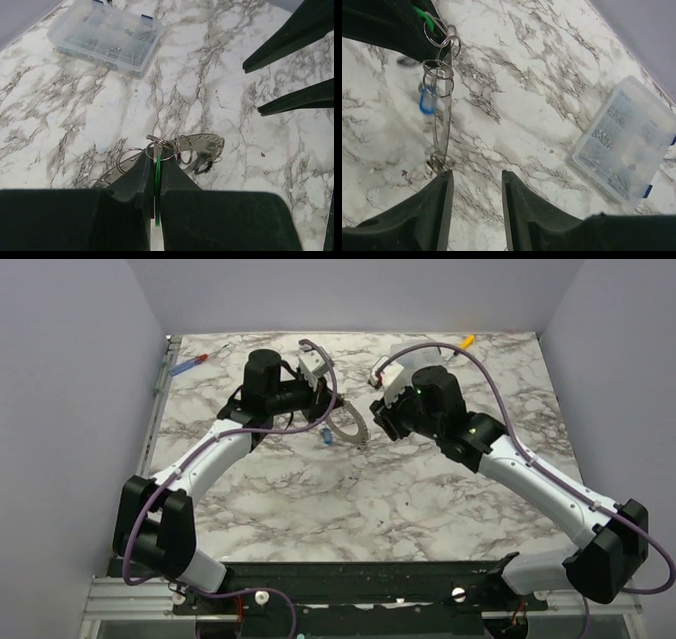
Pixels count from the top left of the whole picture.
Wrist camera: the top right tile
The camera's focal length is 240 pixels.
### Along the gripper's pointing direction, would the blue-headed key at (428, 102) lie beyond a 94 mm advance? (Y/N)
Y

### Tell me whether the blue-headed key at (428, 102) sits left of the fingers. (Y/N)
Y

